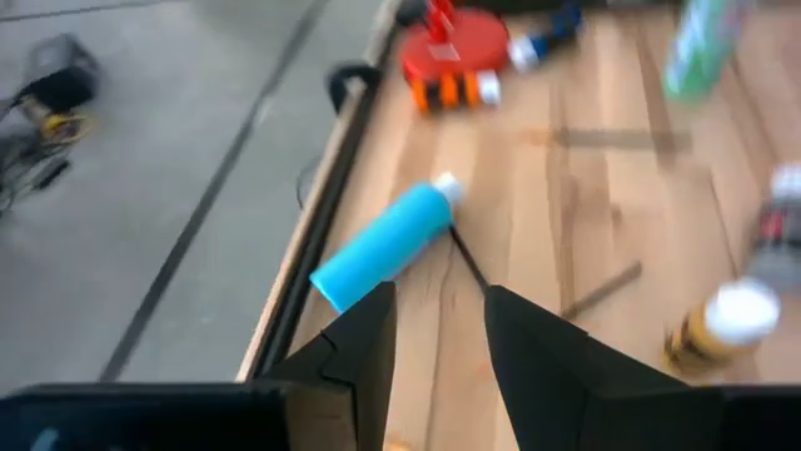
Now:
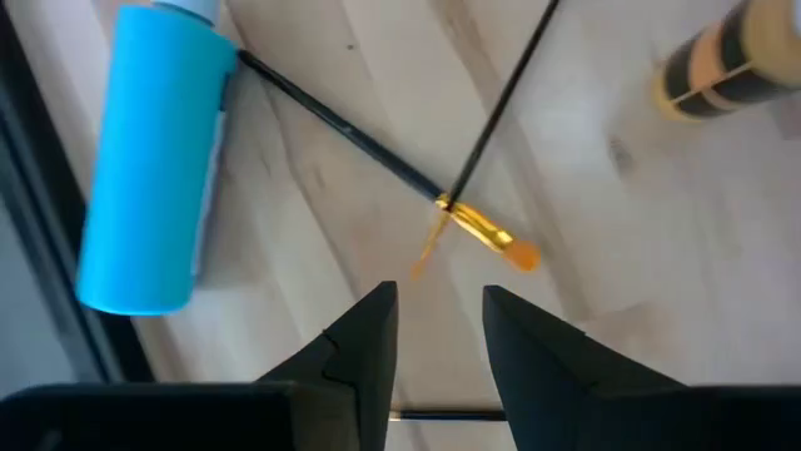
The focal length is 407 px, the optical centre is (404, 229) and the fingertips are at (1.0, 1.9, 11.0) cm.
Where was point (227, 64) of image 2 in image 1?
[442, 225]
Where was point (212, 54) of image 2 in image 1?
[442, 218]
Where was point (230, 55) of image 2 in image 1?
[446, 223]
